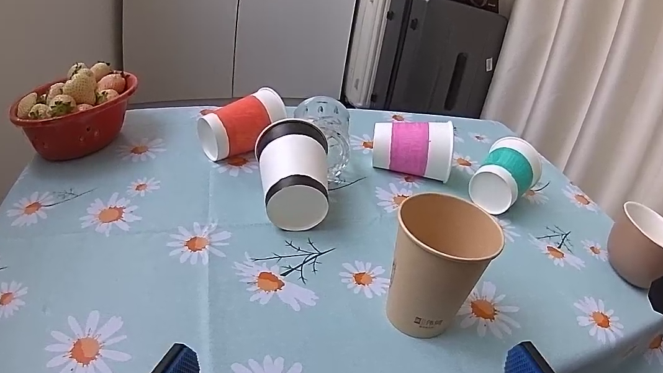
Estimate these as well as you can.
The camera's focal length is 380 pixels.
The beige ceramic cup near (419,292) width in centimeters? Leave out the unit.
5.7
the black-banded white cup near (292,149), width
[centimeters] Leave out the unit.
5.9
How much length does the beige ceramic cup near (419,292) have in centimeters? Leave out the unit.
10.0
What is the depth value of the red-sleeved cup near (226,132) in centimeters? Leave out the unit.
39.3
